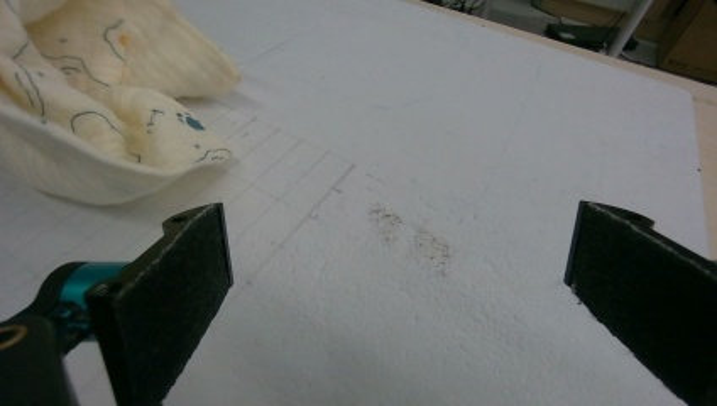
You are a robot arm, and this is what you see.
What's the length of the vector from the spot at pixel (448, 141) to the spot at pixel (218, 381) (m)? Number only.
0.191

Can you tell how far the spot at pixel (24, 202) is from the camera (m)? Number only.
0.186

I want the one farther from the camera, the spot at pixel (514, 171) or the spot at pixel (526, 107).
spot at pixel (526, 107)

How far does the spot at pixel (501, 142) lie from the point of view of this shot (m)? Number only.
0.251

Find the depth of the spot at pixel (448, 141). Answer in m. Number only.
0.247

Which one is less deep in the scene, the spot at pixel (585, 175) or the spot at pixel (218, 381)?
spot at pixel (218, 381)

